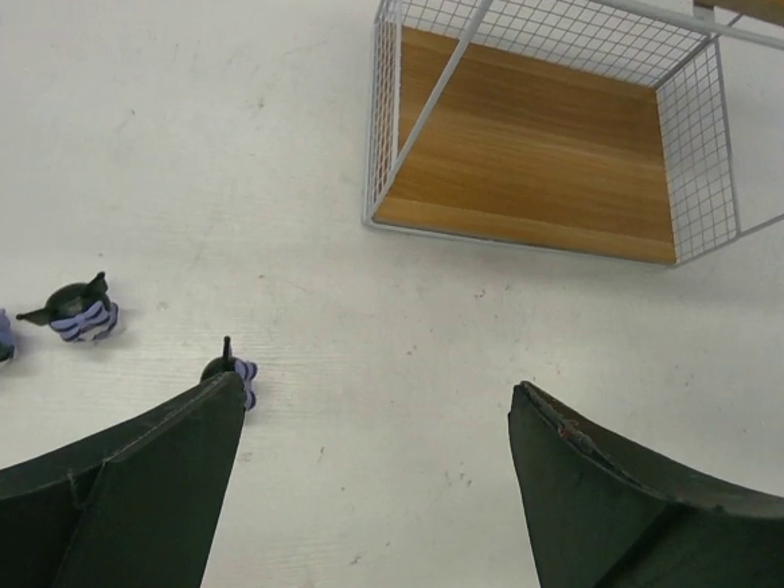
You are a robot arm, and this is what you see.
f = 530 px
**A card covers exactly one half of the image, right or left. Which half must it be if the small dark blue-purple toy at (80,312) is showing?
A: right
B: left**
A

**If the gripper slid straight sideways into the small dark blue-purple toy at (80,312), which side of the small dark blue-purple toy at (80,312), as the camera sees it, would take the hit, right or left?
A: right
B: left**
A

